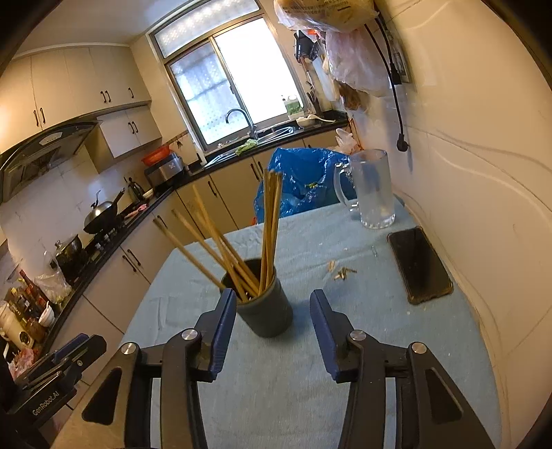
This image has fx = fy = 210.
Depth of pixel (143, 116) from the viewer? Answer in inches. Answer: Pixel (143, 116) sits about 61.1 inches away.
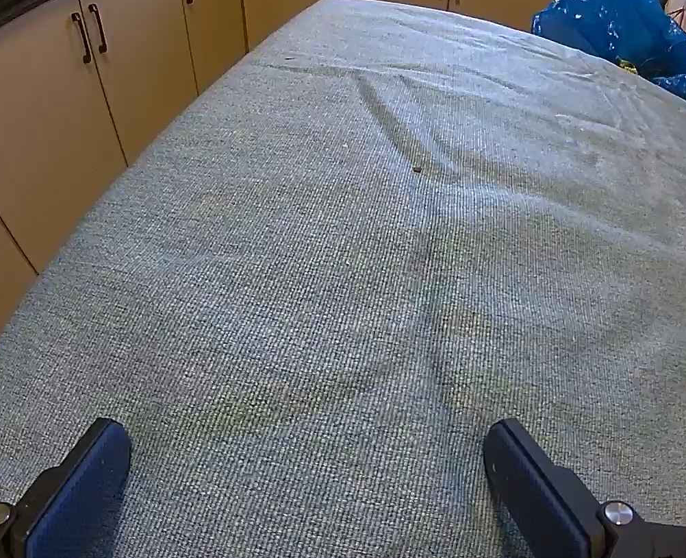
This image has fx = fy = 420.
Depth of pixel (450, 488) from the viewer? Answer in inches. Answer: Pixel (450, 488) sits about 4.1 inches away.
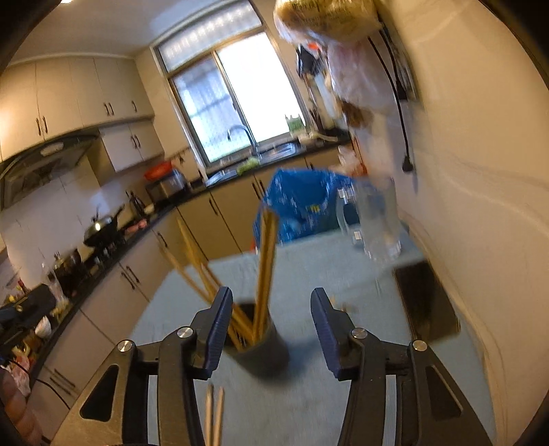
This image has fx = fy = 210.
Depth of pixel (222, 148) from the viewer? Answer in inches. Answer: Pixel (222, 148) sits about 77.6 inches away.
